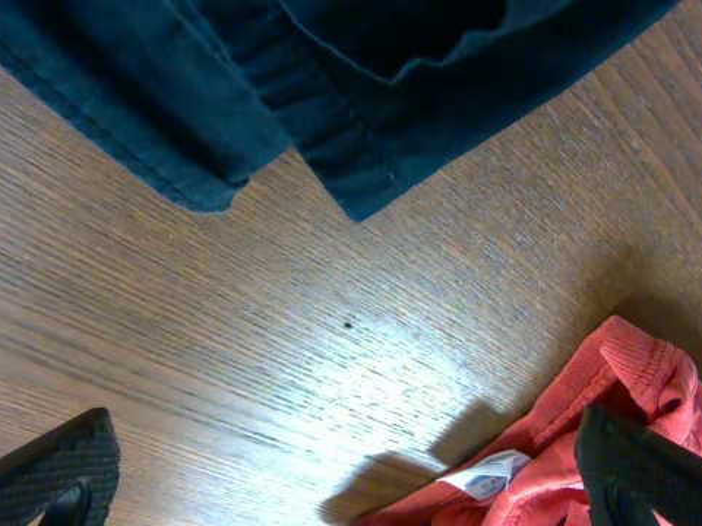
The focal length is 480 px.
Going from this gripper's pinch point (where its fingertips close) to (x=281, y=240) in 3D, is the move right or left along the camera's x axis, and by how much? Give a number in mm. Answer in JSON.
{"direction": "left", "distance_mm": 20}

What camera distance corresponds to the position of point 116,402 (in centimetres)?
16.5

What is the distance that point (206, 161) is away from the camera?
0.096 meters

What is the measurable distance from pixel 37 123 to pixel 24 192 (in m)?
0.020

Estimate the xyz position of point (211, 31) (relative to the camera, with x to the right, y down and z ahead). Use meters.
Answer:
(-0.024, -0.040, 0.081)

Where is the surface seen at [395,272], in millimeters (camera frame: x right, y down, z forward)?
(14, 3, 154)

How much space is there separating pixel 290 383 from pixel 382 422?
44 millimetres

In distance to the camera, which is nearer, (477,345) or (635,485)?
(635,485)

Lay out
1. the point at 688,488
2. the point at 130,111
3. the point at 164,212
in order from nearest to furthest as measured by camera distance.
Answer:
the point at 688,488 → the point at 130,111 → the point at 164,212

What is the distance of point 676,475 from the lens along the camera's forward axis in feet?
0.221

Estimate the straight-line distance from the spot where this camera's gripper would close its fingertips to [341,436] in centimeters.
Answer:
10.1

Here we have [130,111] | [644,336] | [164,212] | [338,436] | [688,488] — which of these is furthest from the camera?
[338,436]

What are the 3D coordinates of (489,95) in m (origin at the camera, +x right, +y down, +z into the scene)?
(0.024, -0.029, 0.083)

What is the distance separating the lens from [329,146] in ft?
0.279

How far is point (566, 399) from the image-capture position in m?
0.193

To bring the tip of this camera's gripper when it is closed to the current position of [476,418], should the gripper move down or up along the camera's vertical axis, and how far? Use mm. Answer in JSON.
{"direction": "down", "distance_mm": 31}

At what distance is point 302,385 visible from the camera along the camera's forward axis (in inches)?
6.82

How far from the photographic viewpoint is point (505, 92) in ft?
0.272

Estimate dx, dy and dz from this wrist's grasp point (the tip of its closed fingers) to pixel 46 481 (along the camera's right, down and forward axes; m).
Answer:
(-0.047, 0.000, -0.022)

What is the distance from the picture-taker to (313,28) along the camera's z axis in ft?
0.267

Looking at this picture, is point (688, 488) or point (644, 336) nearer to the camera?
point (688, 488)

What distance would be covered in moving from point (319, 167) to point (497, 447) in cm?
16.9

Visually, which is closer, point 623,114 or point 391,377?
point 623,114

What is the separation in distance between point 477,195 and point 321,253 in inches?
2.01

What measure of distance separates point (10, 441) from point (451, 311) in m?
0.163

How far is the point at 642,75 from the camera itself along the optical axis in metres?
0.133
